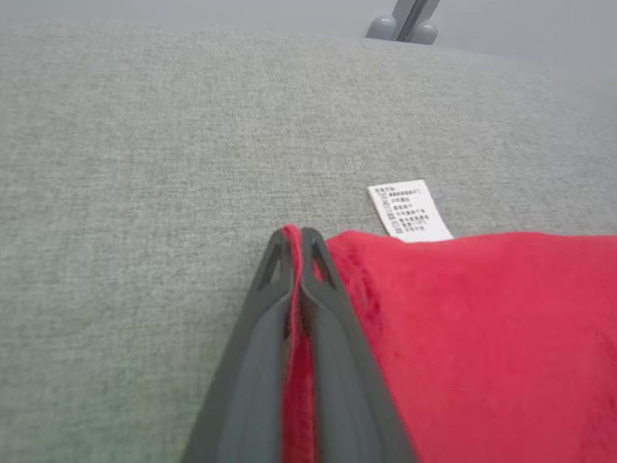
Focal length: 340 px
Query: In this picture, how far from the camera is the garment at (540, 350)?
Result: ~11.0 centimetres.
Query: Estimate how far from the lens the label at (410, 210) is.
Result: ~13.2 centimetres.
Query: the depth at the spot at (446, 342)?
Result: ~10.5 centimetres.
Query: Could you estimate how far the spot at (190, 264) is from the camera?
Result: ~10.4 centimetres.
Query: Say the depth of the spot at (58, 243).
Result: ~10.0 centimetres.
Query: Which one is less deep in the scene, the spot at (18, 60) or the spot at (241, 2)?
Result: The spot at (18, 60).
